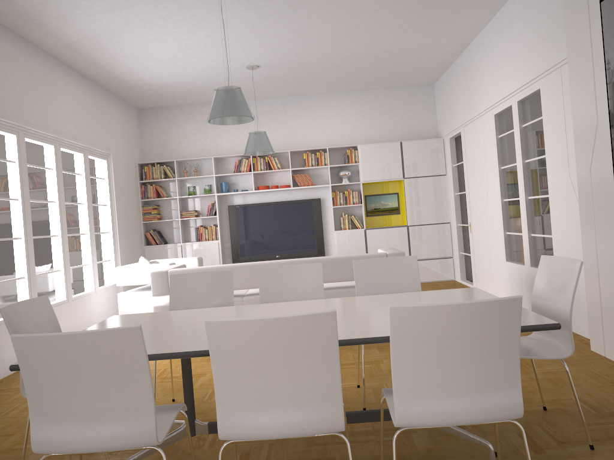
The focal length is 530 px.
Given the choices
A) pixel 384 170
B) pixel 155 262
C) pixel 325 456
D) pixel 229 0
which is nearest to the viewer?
pixel 325 456

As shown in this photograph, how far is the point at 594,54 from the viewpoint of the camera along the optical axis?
3.95m

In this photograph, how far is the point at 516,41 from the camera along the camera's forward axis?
577 cm

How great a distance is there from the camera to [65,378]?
6.35 feet

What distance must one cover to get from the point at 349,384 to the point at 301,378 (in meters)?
2.15

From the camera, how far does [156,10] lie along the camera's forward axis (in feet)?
17.7

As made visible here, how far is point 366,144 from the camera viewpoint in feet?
31.5

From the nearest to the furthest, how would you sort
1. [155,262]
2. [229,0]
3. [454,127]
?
1. [229,0]
2. [155,262]
3. [454,127]

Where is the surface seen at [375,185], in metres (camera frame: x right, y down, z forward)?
(1.23, -0.59, 9.52)

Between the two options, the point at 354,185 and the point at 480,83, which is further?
the point at 354,185

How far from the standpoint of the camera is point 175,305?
12.7 ft

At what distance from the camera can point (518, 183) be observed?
6.02 meters

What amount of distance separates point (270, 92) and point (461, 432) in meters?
7.44

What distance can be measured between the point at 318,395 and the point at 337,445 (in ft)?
3.75

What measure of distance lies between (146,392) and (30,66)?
17.2ft

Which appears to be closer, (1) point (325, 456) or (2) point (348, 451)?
(2) point (348, 451)

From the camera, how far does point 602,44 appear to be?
383 centimetres

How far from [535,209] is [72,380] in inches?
201

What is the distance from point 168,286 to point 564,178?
3990 mm

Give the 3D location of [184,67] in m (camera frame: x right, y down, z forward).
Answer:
(-1.70, -2.11, 7.41)

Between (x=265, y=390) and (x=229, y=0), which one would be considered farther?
(x=229, y=0)

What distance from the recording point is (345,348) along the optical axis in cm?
507

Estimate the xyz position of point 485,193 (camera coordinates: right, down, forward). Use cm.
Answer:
(242, -34, 723)
